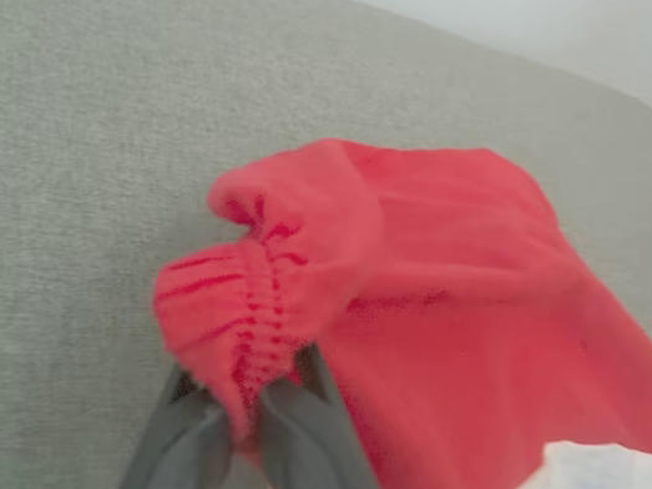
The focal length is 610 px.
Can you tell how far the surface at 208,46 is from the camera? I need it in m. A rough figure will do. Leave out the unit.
0.29
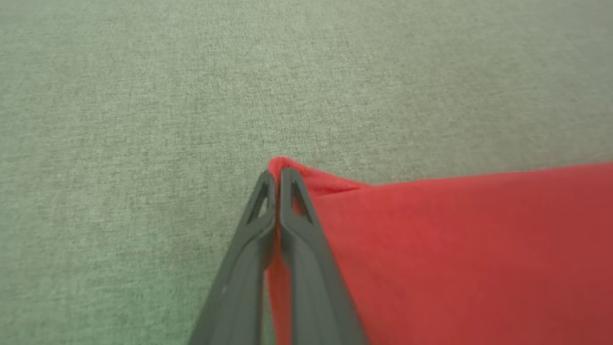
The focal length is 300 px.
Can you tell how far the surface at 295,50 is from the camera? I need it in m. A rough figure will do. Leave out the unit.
0.15
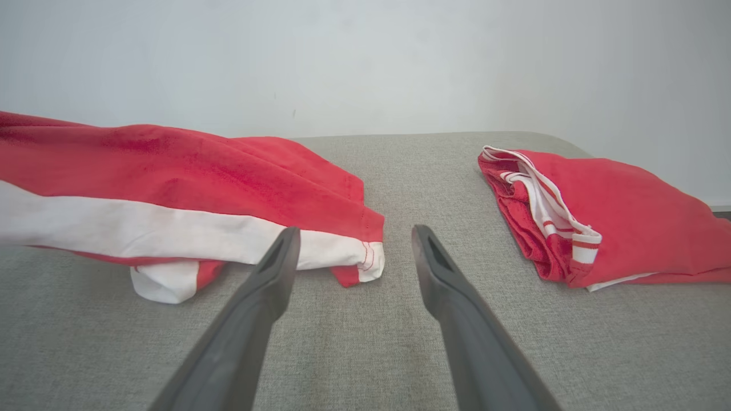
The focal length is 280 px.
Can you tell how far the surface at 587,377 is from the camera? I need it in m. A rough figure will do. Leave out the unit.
0.15
